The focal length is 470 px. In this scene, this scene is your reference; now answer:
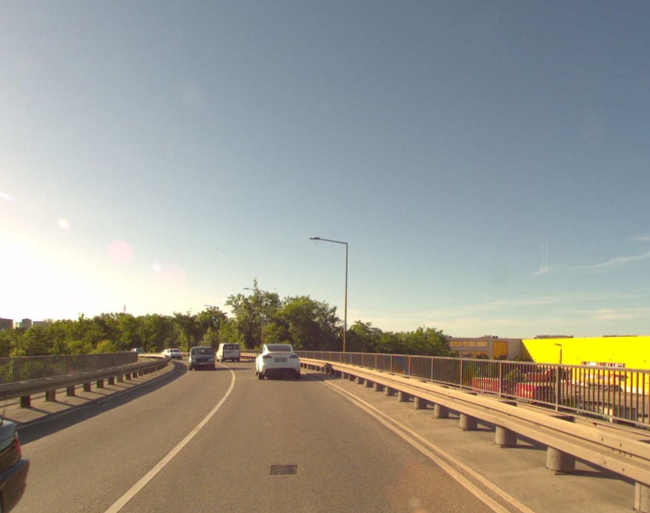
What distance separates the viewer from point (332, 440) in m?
6.99

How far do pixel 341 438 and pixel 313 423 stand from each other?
149 centimetres

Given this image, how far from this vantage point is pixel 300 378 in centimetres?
2054

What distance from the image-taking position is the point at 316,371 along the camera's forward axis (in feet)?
79.6

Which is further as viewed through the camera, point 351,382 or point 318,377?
point 318,377

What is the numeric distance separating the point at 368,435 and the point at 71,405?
8.55 m

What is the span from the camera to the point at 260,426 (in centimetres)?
825

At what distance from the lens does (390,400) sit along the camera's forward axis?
1139cm

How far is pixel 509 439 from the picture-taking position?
20.2 feet

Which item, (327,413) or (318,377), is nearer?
(327,413)

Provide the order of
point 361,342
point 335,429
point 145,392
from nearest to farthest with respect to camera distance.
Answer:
point 335,429 → point 145,392 → point 361,342

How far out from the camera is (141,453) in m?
6.31

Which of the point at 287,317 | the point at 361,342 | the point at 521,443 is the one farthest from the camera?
the point at 361,342

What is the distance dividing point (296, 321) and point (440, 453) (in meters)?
56.6

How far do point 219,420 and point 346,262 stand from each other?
24083 mm

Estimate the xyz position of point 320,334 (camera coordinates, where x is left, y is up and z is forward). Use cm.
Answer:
(73, -1112, 6753)

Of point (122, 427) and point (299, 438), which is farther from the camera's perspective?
point (122, 427)

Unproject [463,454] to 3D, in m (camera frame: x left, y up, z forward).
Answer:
(-1.79, -2.49, 5.76)

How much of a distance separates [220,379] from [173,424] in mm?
12352

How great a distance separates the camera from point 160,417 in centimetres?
975

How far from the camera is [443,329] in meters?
69.6

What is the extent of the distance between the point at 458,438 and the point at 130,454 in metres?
4.83

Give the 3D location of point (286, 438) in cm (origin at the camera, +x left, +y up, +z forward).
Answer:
(63, -288, 722)
